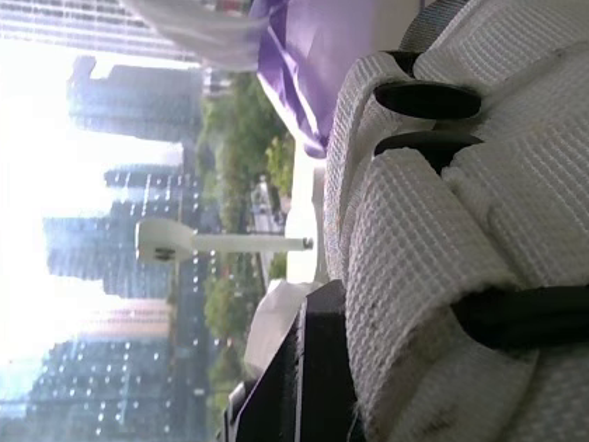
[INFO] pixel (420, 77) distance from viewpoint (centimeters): 9
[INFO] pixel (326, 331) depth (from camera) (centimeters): 6
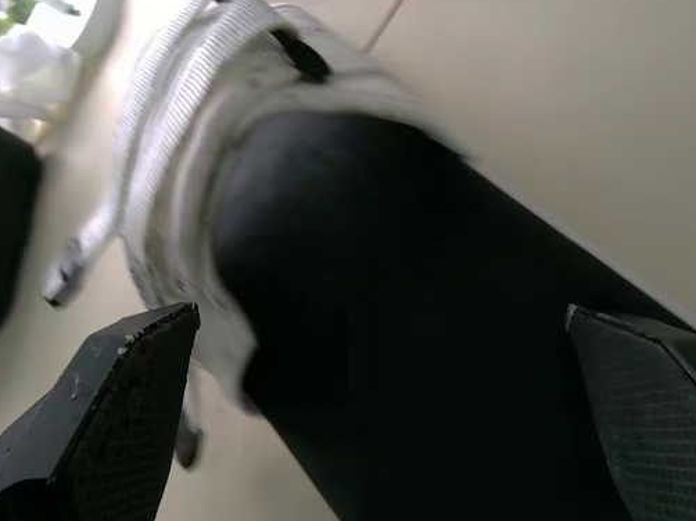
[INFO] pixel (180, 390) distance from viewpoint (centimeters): 9
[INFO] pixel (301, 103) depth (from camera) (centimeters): 13
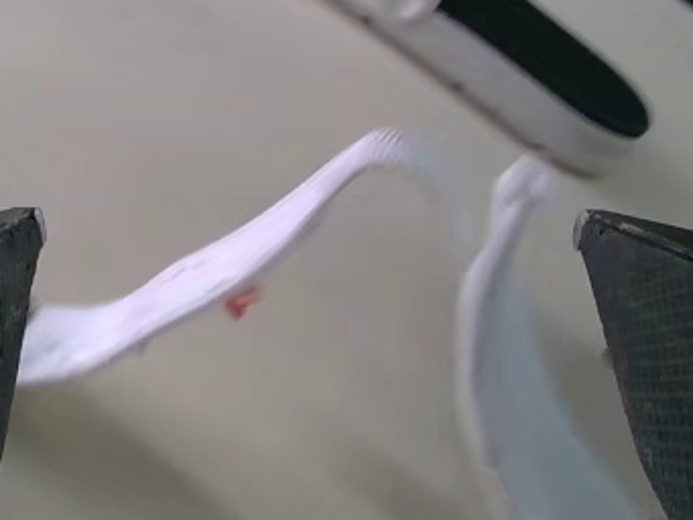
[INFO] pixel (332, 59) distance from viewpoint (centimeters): 32
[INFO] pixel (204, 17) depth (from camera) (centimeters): 29
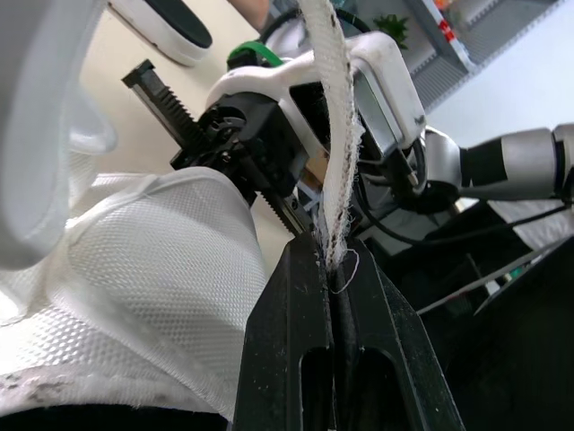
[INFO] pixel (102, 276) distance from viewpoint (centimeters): 8
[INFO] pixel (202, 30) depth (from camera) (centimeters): 35
